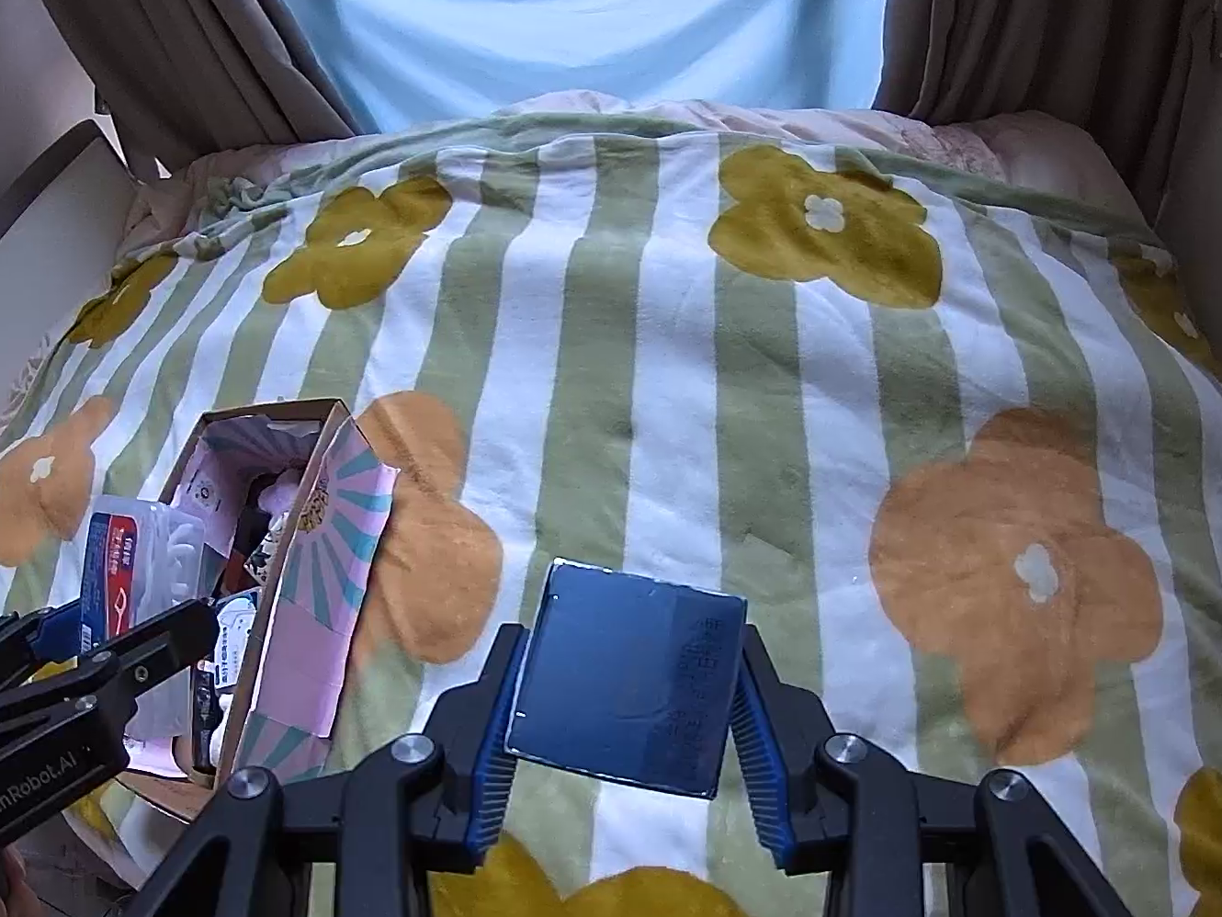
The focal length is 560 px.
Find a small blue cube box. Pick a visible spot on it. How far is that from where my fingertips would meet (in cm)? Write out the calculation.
Where the fingertips would meet: pixel (628, 653), depth ~ 12.9 cm
Small blue cube box: pixel (630, 665), depth ~ 9.4 cm
Ahead = object depth - fingertip depth = 9.4 - 12.9 = -3.5 cm
Right of the fingertips ~ 0.0 cm
Down from the fingertips ~ -0.8 cm
Distance = sqrt(ahead**2 + right**2 + down**2) = sqrt((-3.5)**2 + 0.0**2 + (-0.8)**2) = 3.6 cm
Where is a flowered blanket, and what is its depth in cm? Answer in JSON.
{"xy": [916, 408], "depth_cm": 41.4}
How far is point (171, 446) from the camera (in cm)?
49.3
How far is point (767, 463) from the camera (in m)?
0.425
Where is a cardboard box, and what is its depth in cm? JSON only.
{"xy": [288, 685], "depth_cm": 30.4}
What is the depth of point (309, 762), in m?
0.318
